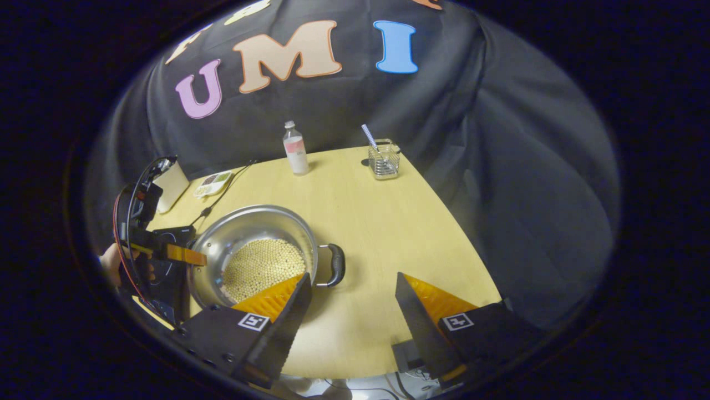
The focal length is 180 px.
- I need the depth offset of pixel <247, 145> relative to pixel <461, 240>, please.
- Estimated 316 millimetres.
- Check: pixel <504, 235> nearer than 1000 millimetres to camera? (Y/N)
- Y
- Quick one: depth of pixel <410, 293>?
- Maybe 110 millimetres.
- What's the depth to pixel <495, 254>?
- I'd estimate 656 millimetres.
- dist pixel <410, 293> to pixel <247, 145>?
- Around 807 millimetres, point to point.
- Quick one: depth of pixel <371, 99>?
- About 559 millimetres from the camera.
- I want to know how far pixel <227, 193> is from the camera.
- The depth is 527 millimetres.
